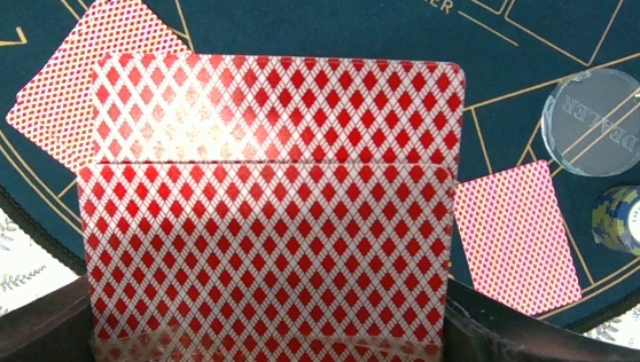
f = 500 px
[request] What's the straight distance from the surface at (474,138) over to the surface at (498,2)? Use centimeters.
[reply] around 8.1 cm
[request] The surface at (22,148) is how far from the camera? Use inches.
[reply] around 10.2 in
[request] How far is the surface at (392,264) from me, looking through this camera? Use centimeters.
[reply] around 8.6 cm
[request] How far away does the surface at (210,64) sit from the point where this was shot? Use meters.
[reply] around 0.082 m
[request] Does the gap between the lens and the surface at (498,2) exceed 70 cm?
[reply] no
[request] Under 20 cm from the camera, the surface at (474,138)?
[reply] no
